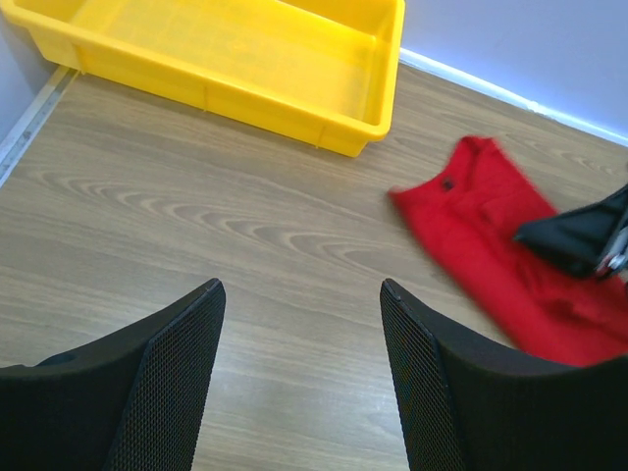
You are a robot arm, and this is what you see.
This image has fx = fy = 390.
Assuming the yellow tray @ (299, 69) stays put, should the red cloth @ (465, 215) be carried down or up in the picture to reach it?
Up.
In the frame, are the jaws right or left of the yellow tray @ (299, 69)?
Right.
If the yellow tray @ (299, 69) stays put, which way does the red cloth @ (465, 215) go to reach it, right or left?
Left.
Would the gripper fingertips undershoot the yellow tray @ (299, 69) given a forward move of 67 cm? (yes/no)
No.
